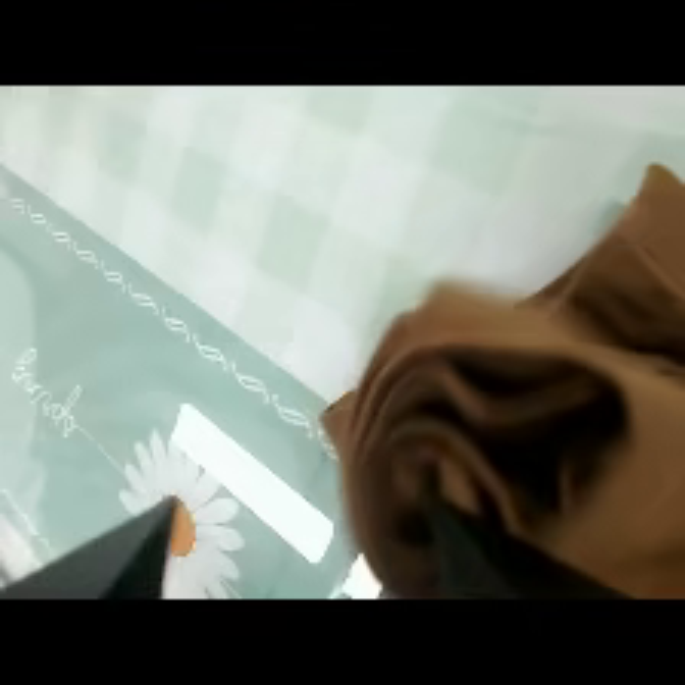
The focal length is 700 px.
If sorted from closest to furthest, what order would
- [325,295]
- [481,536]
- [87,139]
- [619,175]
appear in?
[481,536] → [619,175] → [325,295] → [87,139]

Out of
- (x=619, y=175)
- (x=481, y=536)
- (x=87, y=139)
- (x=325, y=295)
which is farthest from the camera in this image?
(x=87, y=139)

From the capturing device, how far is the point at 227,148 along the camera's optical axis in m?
0.37

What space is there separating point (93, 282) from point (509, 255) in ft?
0.97

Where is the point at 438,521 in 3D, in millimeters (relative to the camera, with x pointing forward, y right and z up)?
(186, 38, -37)

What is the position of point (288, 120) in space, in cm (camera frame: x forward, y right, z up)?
(33.9, -0.4, 12.6)

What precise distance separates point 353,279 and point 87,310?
0.748 feet

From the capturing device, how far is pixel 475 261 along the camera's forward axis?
0.28 metres

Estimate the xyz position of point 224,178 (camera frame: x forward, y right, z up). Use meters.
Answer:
(0.372, -0.039, 0.107)

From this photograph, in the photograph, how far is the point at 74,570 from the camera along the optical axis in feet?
0.47

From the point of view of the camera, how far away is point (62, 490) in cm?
50.7

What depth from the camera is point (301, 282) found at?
34.2cm

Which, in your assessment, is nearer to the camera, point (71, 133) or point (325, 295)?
point (325, 295)

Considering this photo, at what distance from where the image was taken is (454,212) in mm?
283

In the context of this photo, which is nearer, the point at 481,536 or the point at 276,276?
the point at 481,536

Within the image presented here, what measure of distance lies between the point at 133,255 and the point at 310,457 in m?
0.18

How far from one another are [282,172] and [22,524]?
347 mm

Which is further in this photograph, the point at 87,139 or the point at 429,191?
the point at 87,139

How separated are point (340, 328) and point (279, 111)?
0.366 feet

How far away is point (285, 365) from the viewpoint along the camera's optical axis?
0.35 m

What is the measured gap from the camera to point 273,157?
0.35 metres

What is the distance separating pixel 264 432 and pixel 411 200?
0.14 meters

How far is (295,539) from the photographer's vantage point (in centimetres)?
36.0
